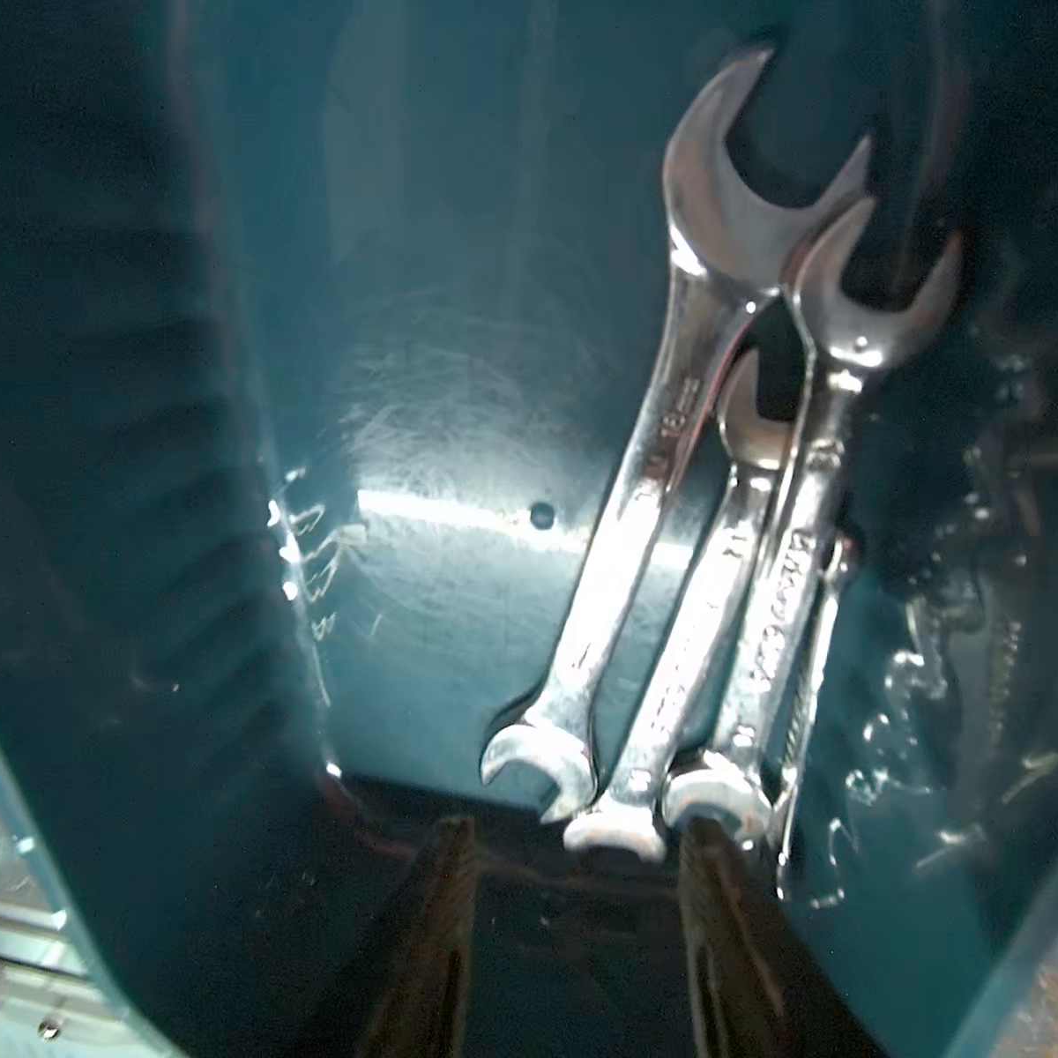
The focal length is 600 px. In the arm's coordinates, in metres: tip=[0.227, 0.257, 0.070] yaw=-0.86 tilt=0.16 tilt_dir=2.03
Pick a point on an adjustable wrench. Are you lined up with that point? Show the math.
Adjustable wrench: pixel (618, 824)
Where the gripper would land: (612, 639)
Gap right in the image ≈ 0.004 m
Gap up in the image ≈ -0.057 m
Image right, in the arm's axes = (cos(yaw), sin(yaw)) = (cos(-0.86), sin(-0.86)) = (0.652, -0.758)
Image up, in the arm's axes = (-sin(yaw), cos(yaw)) = (0.758, 0.652)
Move = gap right × image right + gap up × image up = 0.004 × (0.652, -0.758) + (-0.057) × (0.758, 0.652) = (-0.041, -0.040) m
Goal = tip + move = (0.227, 0.257) + (-0.041, -0.040) = (0.186, 0.217) m
Length of the move = √((-0.041)² + (-0.040)²) = 0.057 m
Lined up (within 0.02 m)? 0.057 ≥ 0.02, so no
